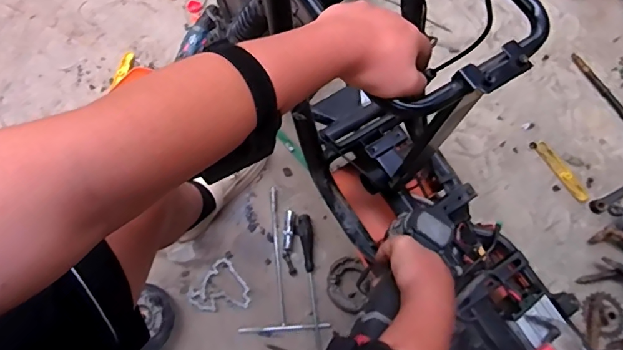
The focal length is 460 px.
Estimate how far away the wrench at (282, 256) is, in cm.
97.1
